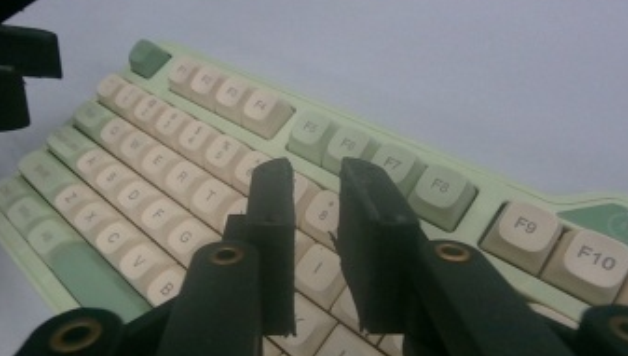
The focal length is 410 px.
Which is nearer to us in this shot, pixel 81,297 or the keyboard at 198,148? -> Pixel 81,297.
pixel 170,118 vs pixel 213,15, which is further away -> Pixel 213,15.
Depth-wise, pixel 466,133 or pixel 45,8: which comes first? -> Pixel 466,133.
Is pixel 125,181 further away from the camera than pixel 140,351? (Y/N) -> Y.
Could you tell me how far apart the keyboard at 198,148 and pixel 81,297 really are? Round it. Say it as you would aloud. -> Three inches.
